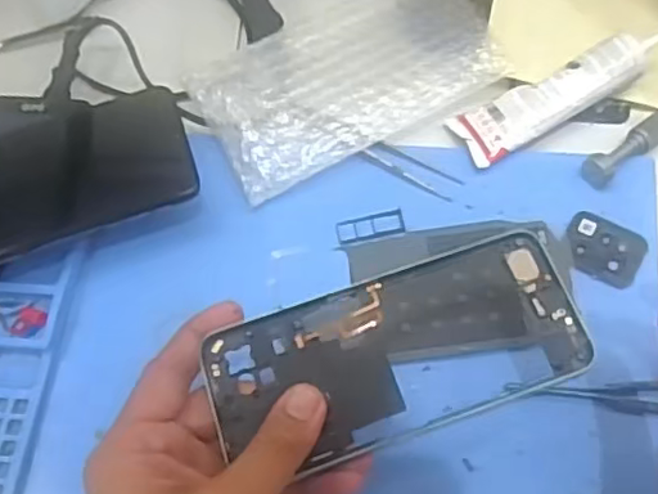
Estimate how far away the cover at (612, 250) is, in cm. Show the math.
Edge pixels: (565, 231), (640, 267)
Actual span ≈ 4.4 cm
Apparent span = √((640 − 565)² + (267 − 231)²) = 83 px
Focal length ≈ 740 px
Depth = focal length × actual span ÷ apparent span = 740 × 4.4 ÷ 83 = 39.2 cm
